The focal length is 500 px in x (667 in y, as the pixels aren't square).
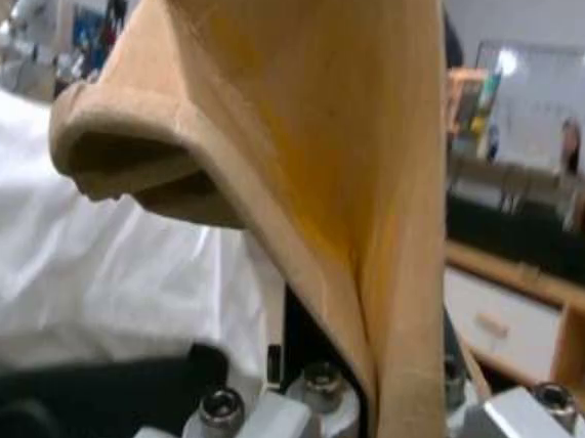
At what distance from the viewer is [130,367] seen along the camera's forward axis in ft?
2.129

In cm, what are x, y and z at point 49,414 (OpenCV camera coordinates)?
(-28.8, 17.5, 59.0)

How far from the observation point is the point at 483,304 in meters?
1.778

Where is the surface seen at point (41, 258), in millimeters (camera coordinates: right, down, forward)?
(-272, 33, 548)

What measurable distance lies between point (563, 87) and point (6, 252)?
484.3 centimetres

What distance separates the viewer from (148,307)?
2.057 feet

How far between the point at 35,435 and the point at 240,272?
329mm

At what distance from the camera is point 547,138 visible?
9.487ft

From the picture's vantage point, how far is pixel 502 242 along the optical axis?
200.6 cm

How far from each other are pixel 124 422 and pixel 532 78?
15.789ft

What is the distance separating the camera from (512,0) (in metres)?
4.834

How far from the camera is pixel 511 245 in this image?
1979 mm

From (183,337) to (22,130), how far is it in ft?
0.857

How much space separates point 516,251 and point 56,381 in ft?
5.906

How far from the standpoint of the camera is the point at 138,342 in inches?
24.95

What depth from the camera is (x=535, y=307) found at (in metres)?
1.641

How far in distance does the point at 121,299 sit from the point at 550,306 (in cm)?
146.0

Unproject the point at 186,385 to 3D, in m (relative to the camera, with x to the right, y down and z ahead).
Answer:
(-0.150, 0.179, 0.709)
